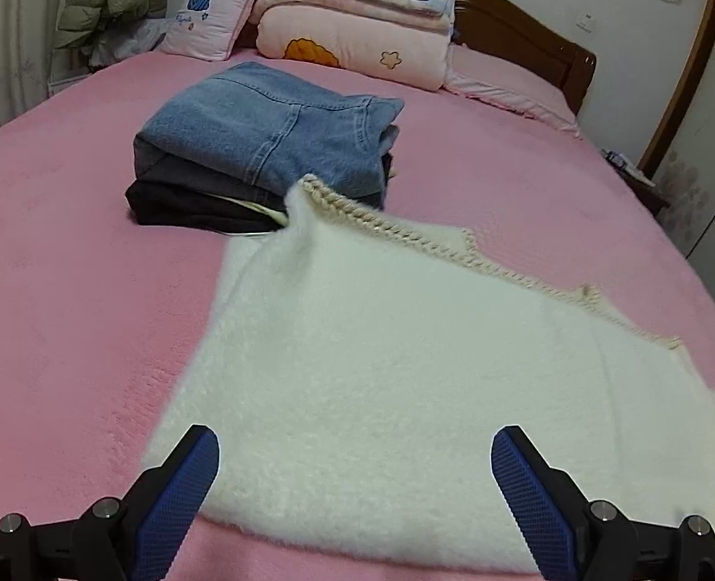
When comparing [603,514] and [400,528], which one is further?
[400,528]

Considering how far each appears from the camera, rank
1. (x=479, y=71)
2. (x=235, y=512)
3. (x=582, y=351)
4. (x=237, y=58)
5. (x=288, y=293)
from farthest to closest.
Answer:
1. (x=479, y=71)
2. (x=237, y=58)
3. (x=582, y=351)
4. (x=288, y=293)
5. (x=235, y=512)

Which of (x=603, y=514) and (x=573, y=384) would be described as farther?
(x=573, y=384)

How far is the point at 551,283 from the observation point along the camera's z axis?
433mm

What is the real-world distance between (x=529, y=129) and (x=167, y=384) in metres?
1.279

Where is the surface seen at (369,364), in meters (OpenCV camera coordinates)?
(0.008, 0.050, 0.253)

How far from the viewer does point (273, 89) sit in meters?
0.463

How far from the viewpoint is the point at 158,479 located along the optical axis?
2.89 inches

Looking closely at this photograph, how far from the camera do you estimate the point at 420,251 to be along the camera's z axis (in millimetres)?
360

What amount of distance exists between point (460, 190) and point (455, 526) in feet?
1.604

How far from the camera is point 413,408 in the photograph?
0.233m

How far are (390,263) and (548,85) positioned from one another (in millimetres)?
1600

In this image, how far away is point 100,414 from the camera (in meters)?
0.195

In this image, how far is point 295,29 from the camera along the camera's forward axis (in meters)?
0.997

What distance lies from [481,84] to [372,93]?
1.968 ft

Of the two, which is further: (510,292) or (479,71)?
(479,71)

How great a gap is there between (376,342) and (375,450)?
82 millimetres

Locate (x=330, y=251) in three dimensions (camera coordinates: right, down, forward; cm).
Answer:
(-2.4, -3.4, 33.0)

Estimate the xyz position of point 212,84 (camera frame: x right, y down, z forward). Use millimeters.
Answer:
(-177, -262, 401)

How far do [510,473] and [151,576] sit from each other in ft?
0.315

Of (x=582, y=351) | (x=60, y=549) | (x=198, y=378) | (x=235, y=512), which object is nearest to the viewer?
(x=60, y=549)

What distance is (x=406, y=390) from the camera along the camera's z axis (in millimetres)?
242

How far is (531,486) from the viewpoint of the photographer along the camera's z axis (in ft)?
0.257
